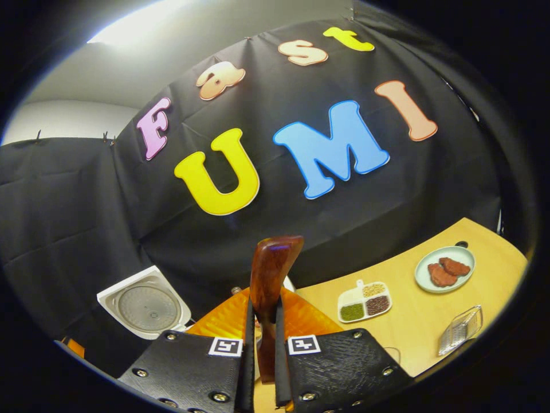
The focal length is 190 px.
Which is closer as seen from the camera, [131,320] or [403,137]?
[131,320]

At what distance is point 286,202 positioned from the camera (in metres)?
0.649

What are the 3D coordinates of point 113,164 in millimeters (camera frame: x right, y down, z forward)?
(-999, -308, 780)

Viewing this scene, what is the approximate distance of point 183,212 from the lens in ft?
2.412

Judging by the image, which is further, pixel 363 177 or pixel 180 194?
pixel 180 194

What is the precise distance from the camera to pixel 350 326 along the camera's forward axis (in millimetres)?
375

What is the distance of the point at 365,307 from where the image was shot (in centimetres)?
41.2

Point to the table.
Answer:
(410, 332)

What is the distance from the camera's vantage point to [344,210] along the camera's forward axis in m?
0.612

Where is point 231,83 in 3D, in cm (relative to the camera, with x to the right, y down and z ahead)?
(-17.3, -59.5, 59.4)

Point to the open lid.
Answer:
(145, 307)

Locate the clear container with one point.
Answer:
[460, 328]

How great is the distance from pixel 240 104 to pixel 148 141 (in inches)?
21.02

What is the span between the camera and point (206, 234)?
0.735m

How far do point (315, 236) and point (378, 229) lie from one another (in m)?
0.242

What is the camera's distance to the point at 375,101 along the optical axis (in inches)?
19.91

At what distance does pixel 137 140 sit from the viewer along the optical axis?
0.740 meters

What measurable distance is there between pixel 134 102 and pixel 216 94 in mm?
2117

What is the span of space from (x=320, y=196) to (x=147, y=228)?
2.733 ft

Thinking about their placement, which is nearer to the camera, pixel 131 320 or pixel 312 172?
pixel 131 320

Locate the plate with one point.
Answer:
(444, 268)
